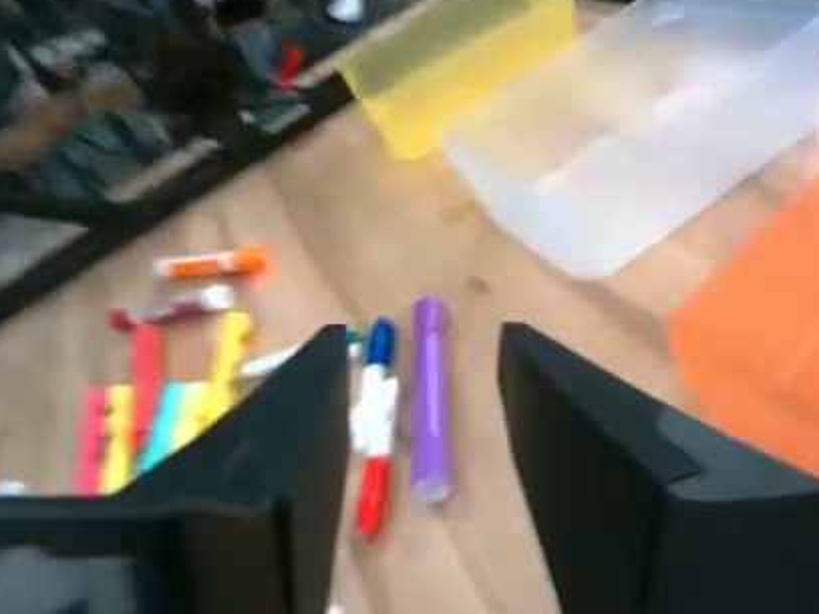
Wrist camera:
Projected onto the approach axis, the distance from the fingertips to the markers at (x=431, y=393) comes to 19 centimetres.
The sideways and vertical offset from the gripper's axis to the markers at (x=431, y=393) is 2 centimetres right and 13 centimetres down.
